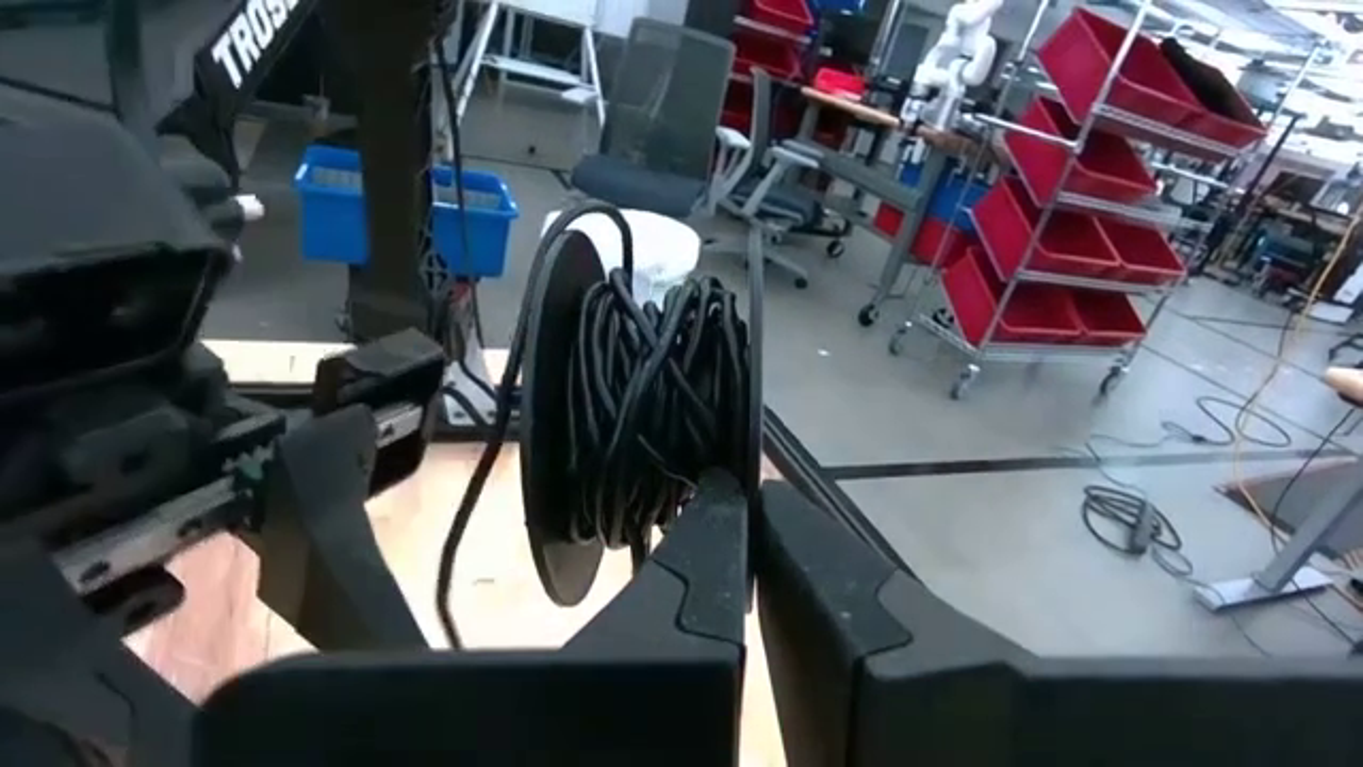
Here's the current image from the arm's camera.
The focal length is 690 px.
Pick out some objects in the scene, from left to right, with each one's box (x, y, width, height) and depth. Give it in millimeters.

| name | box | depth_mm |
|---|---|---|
| coiled black cable | [437, 202, 323, 448] | 122 |
| gray office chair | [571, 17, 164, 202] | 2934 |
| gray office chair | [722, 68, 121, 220] | 3578 |
| red storage bin | [730, 28, 71, 51] | 4413 |
| red storage bin | [873, 202, 105, 66] | 3378 |
| metal wire shelving cart | [890, 0, 373, 398] | 2984 |
| blue plastic bin | [901, 164, 89, 68] | 3321 |
| red storage bin | [943, 247, 139, 98] | 3086 |
| red storage bin | [973, 177, 149, 102] | 2935 |
| red storage bin | [1005, 98, 151, 104] | 2834 |
| red storage bin | [1039, 9, 162, 117] | 2621 |
| red storage bin | [1071, 290, 75, 57] | 3353 |
| red storage bin | [1099, 219, 85, 66] | 3245 |
| red storage bin | [1161, 38, 106, 111] | 2820 |

